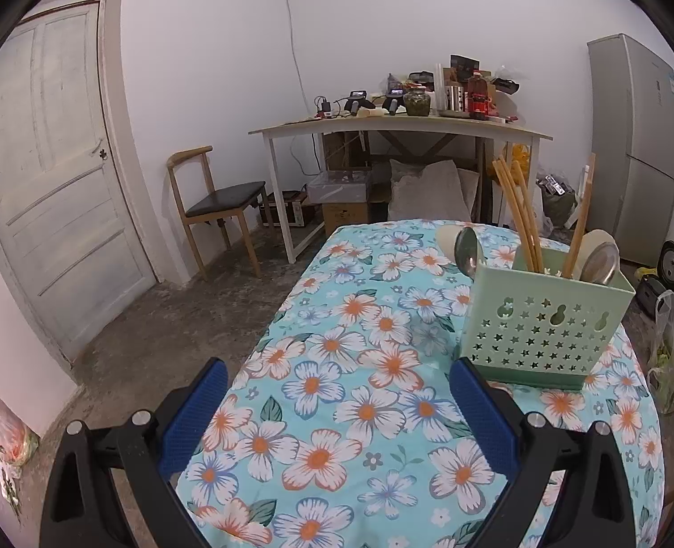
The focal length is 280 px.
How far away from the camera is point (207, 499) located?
6.74 inches

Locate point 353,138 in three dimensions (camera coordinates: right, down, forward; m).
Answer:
(0.117, -0.963, 1.782)

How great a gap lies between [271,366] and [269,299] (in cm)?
94.2

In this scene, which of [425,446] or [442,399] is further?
[442,399]

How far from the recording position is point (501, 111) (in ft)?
4.995

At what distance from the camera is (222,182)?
1523mm

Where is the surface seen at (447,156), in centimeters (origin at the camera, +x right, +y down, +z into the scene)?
(74.0, -79.7, 163.9)

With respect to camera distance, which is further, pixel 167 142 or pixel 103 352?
pixel 167 142

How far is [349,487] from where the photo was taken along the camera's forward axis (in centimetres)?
18.2

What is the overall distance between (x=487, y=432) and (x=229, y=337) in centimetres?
110.4

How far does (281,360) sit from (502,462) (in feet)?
0.900

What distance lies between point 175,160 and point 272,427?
139.9 cm

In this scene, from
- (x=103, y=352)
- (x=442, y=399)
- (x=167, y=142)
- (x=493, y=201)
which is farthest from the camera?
(x=493, y=201)

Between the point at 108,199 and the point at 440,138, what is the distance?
2059 mm

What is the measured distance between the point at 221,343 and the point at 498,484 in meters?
1.053

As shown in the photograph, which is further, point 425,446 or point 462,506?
point 425,446

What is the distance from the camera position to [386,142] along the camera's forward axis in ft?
5.972

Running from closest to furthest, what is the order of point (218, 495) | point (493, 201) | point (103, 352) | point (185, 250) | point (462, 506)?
1. point (462, 506)
2. point (218, 495)
3. point (103, 352)
4. point (185, 250)
5. point (493, 201)

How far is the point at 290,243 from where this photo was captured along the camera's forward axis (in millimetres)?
1406

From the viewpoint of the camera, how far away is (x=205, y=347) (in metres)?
0.997

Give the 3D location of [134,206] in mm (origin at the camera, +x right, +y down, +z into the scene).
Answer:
(-1099, -386, 1175)

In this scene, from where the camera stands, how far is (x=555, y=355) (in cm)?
21.4

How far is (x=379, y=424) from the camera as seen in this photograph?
0.231 metres
